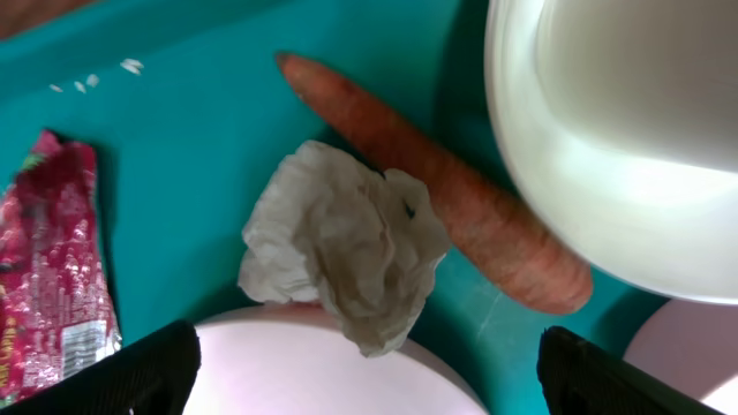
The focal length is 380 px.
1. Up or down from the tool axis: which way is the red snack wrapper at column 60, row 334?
down
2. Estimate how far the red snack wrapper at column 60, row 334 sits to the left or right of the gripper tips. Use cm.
14 to the left
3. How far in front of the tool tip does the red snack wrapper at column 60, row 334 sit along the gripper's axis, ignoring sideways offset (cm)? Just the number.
6
